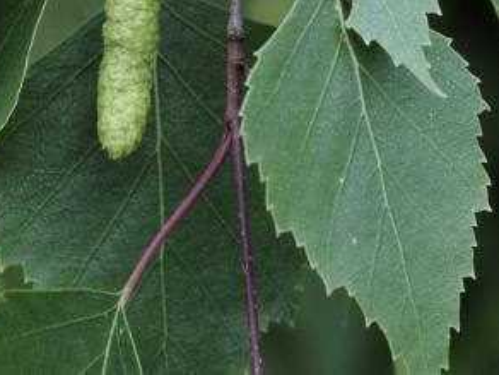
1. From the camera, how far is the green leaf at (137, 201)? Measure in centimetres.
~33.9 cm.
